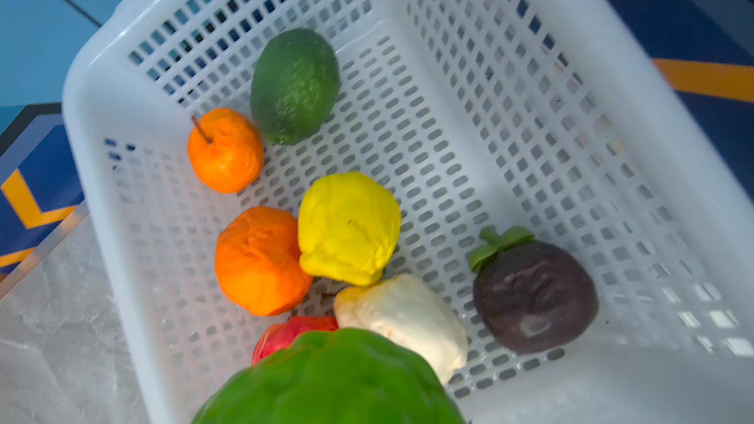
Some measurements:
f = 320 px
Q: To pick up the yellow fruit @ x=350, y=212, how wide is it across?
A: 63 millimeters.
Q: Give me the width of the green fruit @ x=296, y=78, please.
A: 59 millimeters.
